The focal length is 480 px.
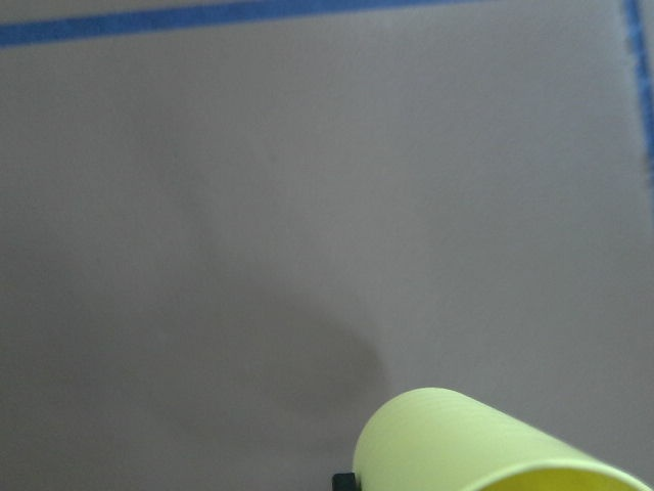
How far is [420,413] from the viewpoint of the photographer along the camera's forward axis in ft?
0.52

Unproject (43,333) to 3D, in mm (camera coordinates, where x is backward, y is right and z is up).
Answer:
(-197, -118, -36)

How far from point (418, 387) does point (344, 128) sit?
0.401 feet

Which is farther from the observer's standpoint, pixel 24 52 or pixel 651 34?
pixel 651 34

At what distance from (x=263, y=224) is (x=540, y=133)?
13.9 centimetres

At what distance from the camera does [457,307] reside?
0.725 ft

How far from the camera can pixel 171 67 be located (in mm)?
206

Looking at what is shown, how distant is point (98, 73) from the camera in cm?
20.2

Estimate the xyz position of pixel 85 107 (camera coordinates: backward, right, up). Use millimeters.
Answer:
(-201, -102, 59)

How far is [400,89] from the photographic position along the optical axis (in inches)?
8.64

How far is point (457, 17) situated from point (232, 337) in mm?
180

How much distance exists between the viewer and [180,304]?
20.5cm

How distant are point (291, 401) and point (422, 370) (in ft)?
0.20

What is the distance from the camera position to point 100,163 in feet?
0.66

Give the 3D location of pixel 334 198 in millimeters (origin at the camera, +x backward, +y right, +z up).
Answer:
(-215, 3, 22)

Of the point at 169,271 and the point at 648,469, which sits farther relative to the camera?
the point at 648,469

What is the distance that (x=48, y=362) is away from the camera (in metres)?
0.20

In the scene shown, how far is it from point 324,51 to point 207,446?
0.596 feet

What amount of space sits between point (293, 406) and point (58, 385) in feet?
0.32

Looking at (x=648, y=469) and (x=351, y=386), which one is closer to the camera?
(x=351, y=386)

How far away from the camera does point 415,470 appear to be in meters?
0.13
